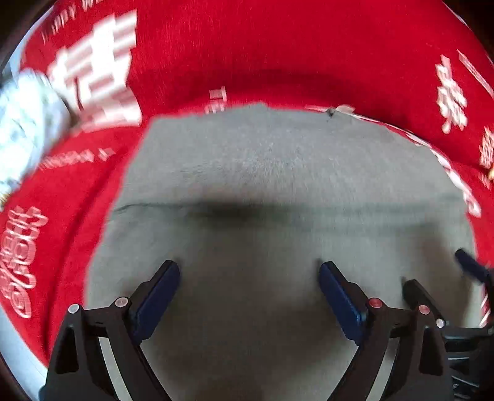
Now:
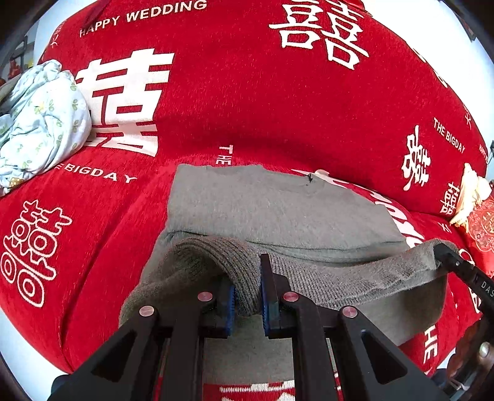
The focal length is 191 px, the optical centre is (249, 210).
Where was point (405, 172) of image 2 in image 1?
[443, 111]
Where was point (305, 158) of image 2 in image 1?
[322, 92]
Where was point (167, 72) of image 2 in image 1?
[133, 32]
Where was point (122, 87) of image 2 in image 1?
[90, 65]
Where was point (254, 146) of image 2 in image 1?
[251, 84]
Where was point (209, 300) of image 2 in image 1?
on the gripper
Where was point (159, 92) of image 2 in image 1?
[129, 56]
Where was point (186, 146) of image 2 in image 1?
[171, 102]
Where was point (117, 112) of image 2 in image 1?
[91, 90]
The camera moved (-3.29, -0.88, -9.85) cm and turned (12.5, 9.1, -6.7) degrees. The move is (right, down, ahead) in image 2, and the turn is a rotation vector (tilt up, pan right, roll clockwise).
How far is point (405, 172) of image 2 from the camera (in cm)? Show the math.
In image 1: (443, 111)
Lens distortion: too large to triangulate
Depth by eye ≈ 41.6 cm
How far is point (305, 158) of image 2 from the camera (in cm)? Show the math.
In image 1: (322, 92)
Lens distortion: too large to triangulate
Depth by eye ≈ 42.8 cm
